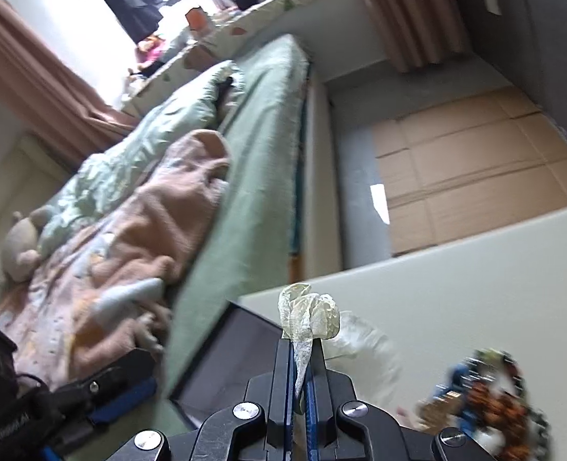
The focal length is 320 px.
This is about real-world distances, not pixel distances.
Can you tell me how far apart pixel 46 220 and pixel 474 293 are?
1.594 metres

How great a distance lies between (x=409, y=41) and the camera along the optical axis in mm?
1175

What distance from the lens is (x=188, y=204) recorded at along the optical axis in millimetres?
490

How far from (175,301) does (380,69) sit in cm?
152.9

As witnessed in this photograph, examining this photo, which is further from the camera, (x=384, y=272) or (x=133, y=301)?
(x=133, y=301)

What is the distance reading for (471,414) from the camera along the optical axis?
0.141 metres

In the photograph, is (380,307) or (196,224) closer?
(380,307)

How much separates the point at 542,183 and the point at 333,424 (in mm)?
935

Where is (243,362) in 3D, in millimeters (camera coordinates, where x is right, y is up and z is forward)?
(-39, -123, 278)

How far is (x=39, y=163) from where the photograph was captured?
1.781 metres

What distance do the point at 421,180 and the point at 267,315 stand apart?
0.780 metres

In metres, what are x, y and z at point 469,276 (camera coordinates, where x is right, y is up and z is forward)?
(0.154, -0.034, 0.228)

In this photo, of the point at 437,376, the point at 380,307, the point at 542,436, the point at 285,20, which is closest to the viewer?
the point at 542,436

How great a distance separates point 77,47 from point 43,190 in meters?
1.033

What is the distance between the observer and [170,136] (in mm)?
753

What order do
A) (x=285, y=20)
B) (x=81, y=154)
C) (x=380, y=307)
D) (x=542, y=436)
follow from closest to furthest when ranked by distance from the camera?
(x=542, y=436), (x=380, y=307), (x=285, y=20), (x=81, y=154)

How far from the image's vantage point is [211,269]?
1.401 feet

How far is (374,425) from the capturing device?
6.6 cm

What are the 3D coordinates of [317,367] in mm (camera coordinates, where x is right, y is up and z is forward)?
(11, -44, 95)

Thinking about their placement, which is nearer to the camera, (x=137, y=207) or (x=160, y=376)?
(x=160, y=376)

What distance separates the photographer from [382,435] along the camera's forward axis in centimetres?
6.2

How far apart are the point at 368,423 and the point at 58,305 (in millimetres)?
673

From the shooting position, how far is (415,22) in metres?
1.105
